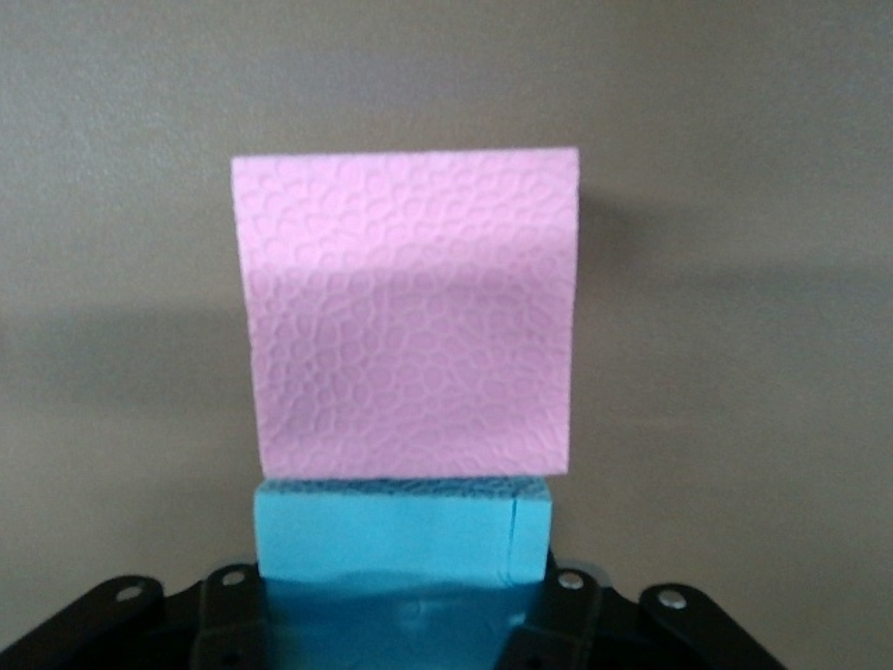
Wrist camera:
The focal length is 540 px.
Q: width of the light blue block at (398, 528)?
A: Approximately 2.2 cm.
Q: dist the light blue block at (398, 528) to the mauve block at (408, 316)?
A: I'd say 4.2 cm.
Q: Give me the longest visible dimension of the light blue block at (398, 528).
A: I'd guess 5.8 cm.
